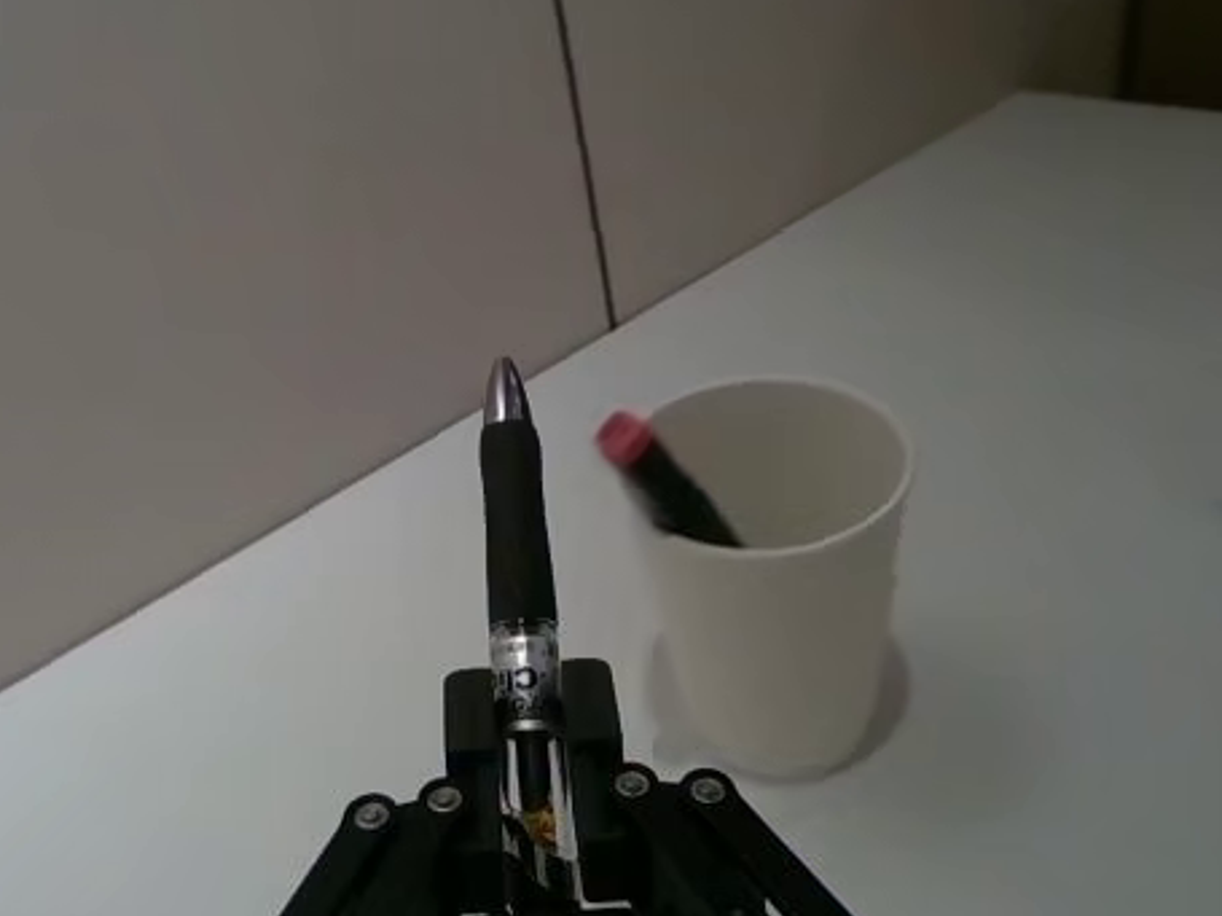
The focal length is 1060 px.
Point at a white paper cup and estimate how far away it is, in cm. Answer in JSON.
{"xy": [777, 621], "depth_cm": 29.3}
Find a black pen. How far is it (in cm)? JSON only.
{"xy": [519, 554], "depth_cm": 18.2}
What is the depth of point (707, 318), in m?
0.601
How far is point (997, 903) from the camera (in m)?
0.295
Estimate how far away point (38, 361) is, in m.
0.426
